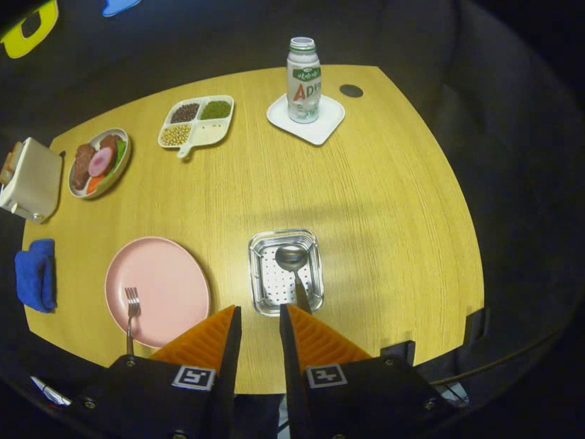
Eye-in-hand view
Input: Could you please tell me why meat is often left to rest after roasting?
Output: Resting helps the meat keep more of its juices when it is cut.
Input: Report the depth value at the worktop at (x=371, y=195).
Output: 36.0 centimeters
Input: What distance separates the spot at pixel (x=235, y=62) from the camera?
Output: 44.3 centimeters
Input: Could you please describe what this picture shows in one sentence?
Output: A robot gripper with orange and black fingers is held over a light wooden table set with dishes, utensils, food items and a bottle.
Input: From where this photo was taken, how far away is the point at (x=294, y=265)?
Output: 31.0 centimeters
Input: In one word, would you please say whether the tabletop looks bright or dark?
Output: Bright
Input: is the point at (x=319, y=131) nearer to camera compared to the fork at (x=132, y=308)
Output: No
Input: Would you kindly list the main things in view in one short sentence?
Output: There is a pink plate, a fork, a metal tray with a ladle or spoon, a divided dish, a bowl of food, a white toaster, a blue cloth and a bottle on a white plate.
